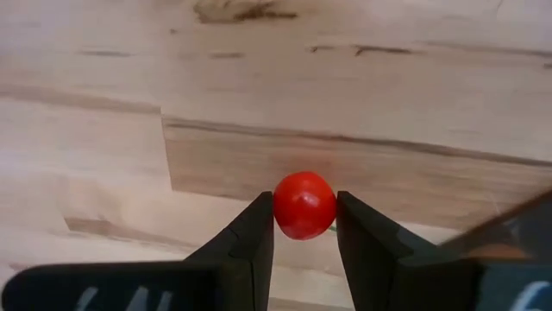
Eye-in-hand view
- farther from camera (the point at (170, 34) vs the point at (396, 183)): The point at (396, 183)
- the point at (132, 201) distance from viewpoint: 13 cm
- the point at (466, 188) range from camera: 12 cm
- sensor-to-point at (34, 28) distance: 9 cm
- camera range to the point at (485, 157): 11 cm
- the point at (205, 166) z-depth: 12 cm
